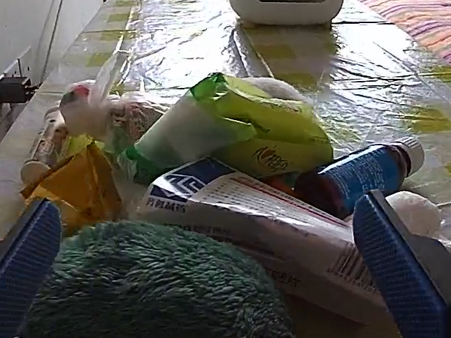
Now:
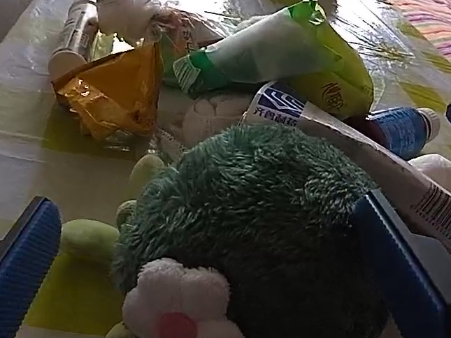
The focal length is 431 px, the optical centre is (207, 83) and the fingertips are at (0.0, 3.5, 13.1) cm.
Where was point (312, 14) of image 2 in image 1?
[215, 89]
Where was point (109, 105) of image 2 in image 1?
[63, 207]
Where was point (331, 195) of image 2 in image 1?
[152, 283]
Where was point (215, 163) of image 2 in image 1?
[56, 260]
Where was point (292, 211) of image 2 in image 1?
[107, 300]
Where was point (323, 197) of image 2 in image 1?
[142, 286]
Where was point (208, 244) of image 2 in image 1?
[36, 326]
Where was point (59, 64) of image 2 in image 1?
[27, 174]
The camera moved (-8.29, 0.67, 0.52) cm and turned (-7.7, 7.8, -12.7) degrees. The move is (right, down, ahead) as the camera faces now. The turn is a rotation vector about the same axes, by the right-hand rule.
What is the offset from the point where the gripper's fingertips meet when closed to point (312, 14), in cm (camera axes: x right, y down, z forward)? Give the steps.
In image 1: (215, 89)
Lens distortion: small
With the camera's turn undone = (215, 89) rotated by (7.7, -7.8, 12.7) degrees = (161, 26)
Shift in x = 161 − 312 = -151 px
Pixels from centre = 161 − 207 = -46 px
Depth = (focal length × move right − pixels from centre × move ahead) ÷ shift = (431 × (-8.29) − (-46) × 0.52) ÷ (-151) = (-3572.99 − (-23.92)) ÷ (-151) = -3549.07 ÷ (-151) = 23.5 cm
Right of the camera ≈ 5.9 cm
Down from the camera ≈ -3.9 cm
Offset = (right, down, depth) − fingertips = (5.9, -3.9, 23.5) − (0.0, 3.5, 13.1) = (5.9, -7.4, 10.4) cm
Would closing now pinch that exact spot? no
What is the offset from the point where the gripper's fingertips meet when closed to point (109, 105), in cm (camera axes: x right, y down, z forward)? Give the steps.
In image 1: (63, 207)
Lens distortion: too large to triangulate
Depth ≈ 24.4 cm
Right of the camera = (x − centre x) × depth ÷ focal length = (109 − 207) × 24.4 ÷ 431 = -5.5 cm
Down from the camera = (y − centre y) × depth ÷ focal length = (105 − 83) × 24.4 ÷ 431 = 1.2 cm
Offset = (right, down, depth) − fingertips = (-5.5, 1.2, 24.4) − (0.0, 3.5, 13.1) = (-5.5, -2.3, 11.3) cm
Would closing now pinch that exact spot? no
